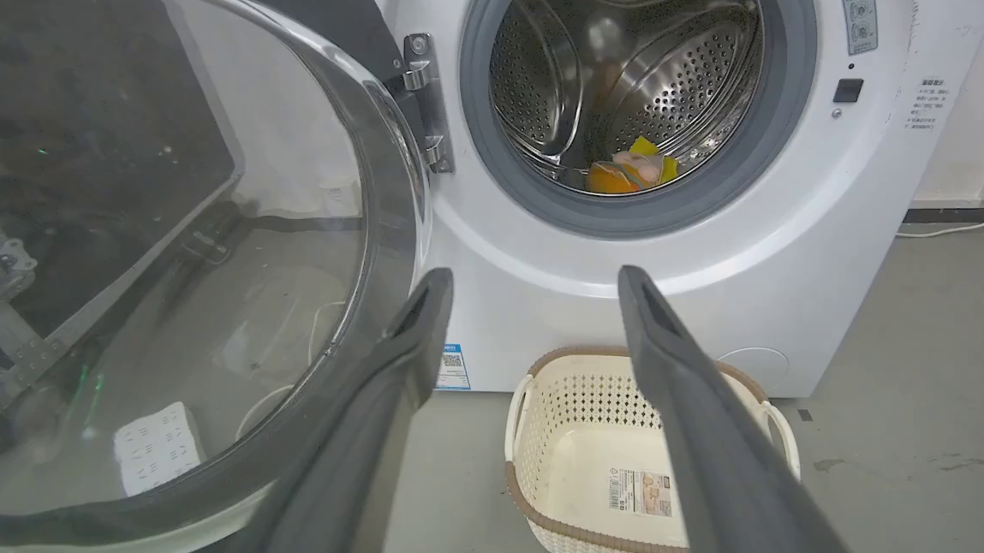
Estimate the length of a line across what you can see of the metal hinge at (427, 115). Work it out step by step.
Physical size ≈ 13.9 cm
Edges: (413, 34), (438, 172)
Apparent size = √((438 − 413)² + (172 − 34)²) = 140 px
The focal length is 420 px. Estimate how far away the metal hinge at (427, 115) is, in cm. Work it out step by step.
Distance = focal length × physical size ÷ apparent size = 420 × 13.9 ÷ 140 = 41.7 cm
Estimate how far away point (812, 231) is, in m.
0.461
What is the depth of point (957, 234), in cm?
98.5
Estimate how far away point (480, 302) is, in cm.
56.3
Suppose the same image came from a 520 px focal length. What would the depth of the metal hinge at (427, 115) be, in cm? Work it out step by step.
Distance = focal length × physical size ÷ apparent size = 520 × 13.9 ÷ 140 = 51.6 cm
